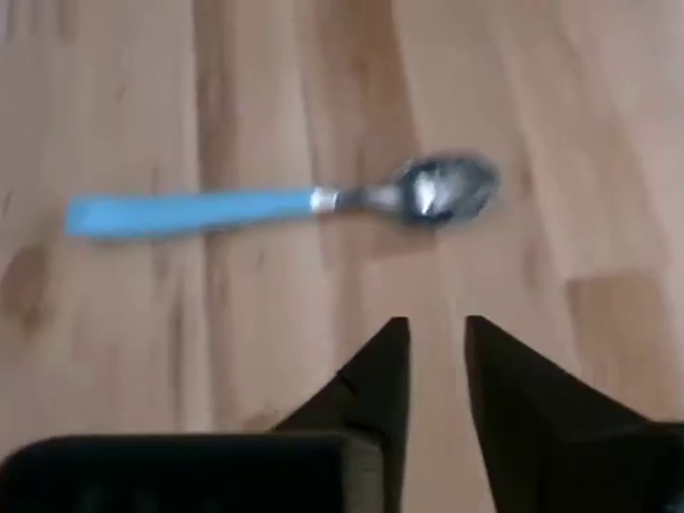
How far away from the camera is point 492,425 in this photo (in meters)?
0.080

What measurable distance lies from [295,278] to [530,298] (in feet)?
0.287

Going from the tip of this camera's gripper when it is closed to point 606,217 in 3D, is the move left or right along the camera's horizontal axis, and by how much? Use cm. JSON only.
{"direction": "right", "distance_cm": 8.0}

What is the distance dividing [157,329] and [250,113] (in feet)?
0.301

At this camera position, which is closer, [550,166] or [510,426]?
[510,426]

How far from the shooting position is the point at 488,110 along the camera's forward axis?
185mm

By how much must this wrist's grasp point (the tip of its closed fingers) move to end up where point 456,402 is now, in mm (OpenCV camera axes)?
(17, 32, 50)

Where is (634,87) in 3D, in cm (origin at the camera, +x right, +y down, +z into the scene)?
(12.5, -7.2, 18.2)

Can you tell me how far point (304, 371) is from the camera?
165 mm

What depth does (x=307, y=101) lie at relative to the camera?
0.634ft

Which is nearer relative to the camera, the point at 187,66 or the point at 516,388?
the point at 516,388

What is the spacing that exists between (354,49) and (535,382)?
171 mm

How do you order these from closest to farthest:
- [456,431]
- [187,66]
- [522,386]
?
[522,386] < [456,431] < [187,66]

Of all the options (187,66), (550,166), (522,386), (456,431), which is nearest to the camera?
(522,386)

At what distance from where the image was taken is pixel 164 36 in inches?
8.15

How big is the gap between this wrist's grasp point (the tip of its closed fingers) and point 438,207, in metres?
0.073

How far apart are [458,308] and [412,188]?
4.7 cm

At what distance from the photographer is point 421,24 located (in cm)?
19.9

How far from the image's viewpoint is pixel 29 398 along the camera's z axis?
0.172 m

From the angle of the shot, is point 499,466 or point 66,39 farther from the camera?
point 66,39

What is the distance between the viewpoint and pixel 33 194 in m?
0.192

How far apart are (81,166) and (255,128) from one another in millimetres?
69

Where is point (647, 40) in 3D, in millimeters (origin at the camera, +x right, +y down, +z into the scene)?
(134, -95, 187)

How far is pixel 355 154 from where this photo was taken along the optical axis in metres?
0.185

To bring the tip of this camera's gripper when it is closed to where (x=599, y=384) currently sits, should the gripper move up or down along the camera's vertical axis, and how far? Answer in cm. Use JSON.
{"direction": "down", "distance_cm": 2.7}

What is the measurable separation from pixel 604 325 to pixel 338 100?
13.7 centimetres

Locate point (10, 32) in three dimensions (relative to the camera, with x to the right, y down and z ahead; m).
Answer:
(-0.140, -0.096, 0.213)
